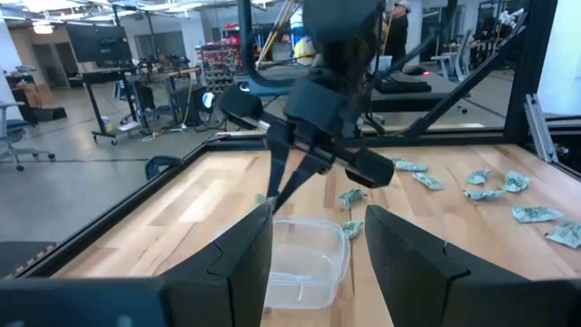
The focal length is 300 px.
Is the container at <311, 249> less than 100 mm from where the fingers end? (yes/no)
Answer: no
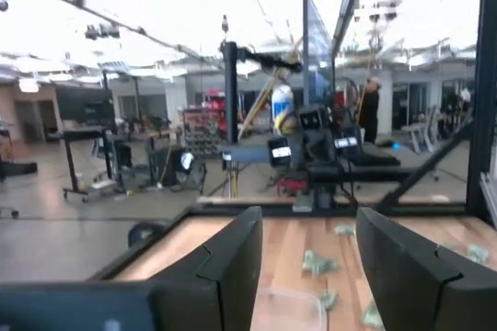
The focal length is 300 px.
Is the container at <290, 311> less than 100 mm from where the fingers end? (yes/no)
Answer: no
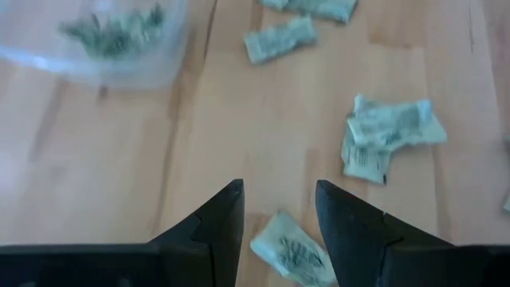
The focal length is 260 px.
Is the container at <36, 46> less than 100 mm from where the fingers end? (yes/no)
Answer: no
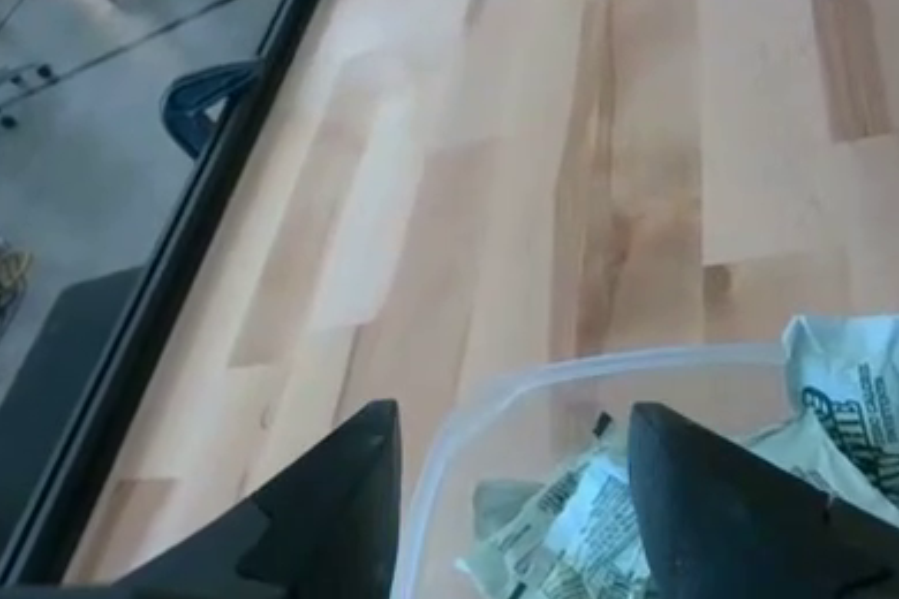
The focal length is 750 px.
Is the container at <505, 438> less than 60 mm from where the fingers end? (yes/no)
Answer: no
